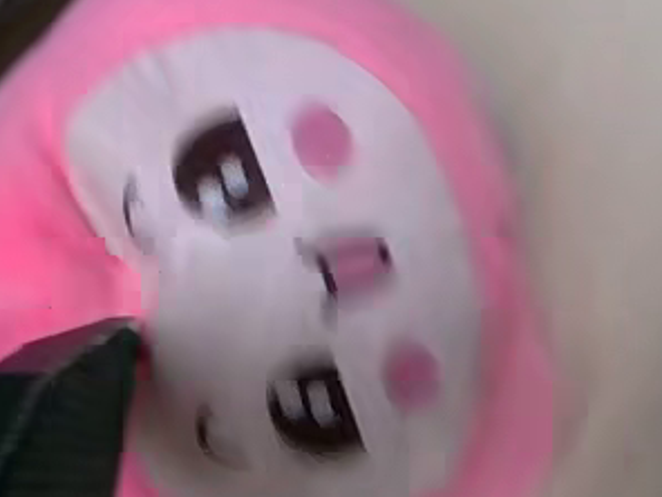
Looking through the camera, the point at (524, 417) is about 100 mm away.
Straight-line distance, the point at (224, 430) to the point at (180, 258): 20 mm.
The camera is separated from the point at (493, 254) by 99 mm.
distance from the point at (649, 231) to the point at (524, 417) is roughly 37 mm
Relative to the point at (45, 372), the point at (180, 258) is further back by 20 mm.
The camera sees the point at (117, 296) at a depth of 105 mm.
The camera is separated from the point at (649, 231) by 120 mm.
